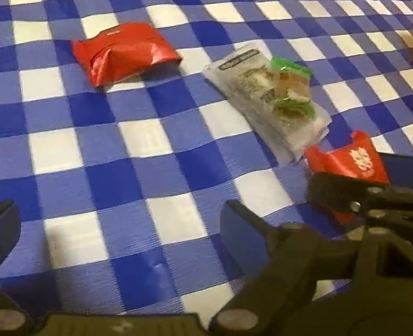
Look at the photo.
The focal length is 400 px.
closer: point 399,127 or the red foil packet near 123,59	The red foil packet near 123,59
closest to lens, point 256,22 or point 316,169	Point 316,169
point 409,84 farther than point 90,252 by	15.1 cm
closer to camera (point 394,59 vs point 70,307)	Point 70,307
